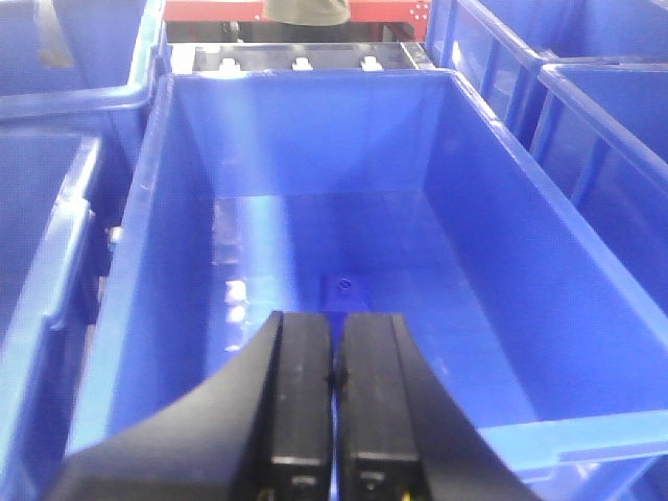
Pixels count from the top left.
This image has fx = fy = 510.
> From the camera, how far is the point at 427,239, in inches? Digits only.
24.9
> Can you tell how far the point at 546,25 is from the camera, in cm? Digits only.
111.1
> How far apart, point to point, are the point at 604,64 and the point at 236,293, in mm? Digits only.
535
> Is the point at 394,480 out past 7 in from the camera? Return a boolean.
false
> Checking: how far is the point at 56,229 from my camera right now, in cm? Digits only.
38.0
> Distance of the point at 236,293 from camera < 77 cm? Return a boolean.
true
